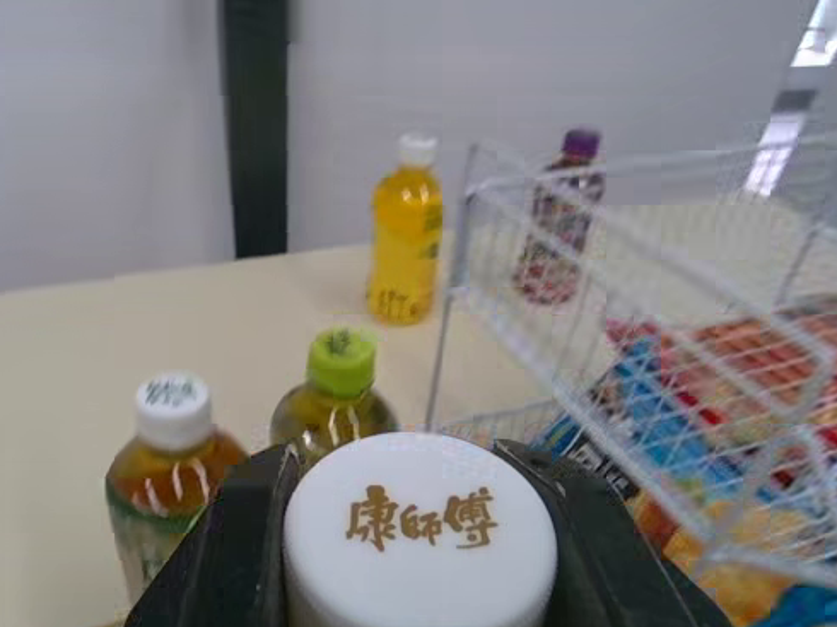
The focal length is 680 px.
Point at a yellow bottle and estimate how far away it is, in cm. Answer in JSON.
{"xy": [407, 195], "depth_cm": 53.1}
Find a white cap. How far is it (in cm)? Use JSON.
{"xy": [414, 622], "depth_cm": 6.6}
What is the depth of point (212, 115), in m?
0.763
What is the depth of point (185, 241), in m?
0.841
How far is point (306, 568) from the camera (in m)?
0.071
